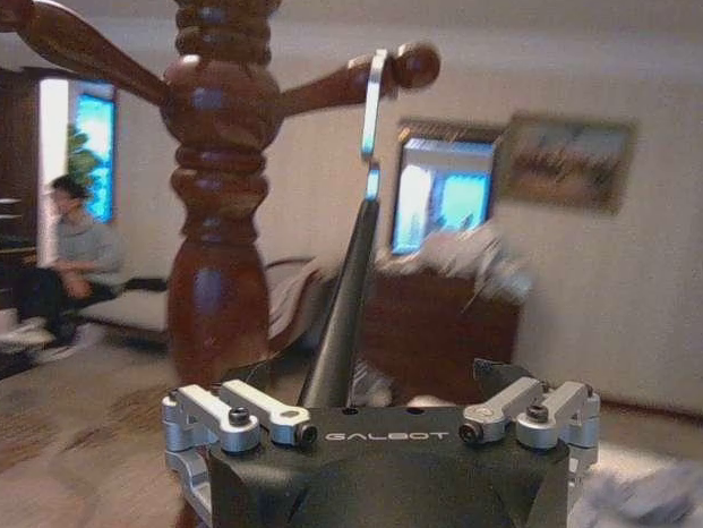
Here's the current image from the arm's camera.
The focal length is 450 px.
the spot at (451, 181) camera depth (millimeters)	3235
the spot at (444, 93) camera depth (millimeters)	3203
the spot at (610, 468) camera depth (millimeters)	1220
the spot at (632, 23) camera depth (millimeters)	2690
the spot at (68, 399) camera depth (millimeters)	2513
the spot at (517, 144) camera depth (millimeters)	3152
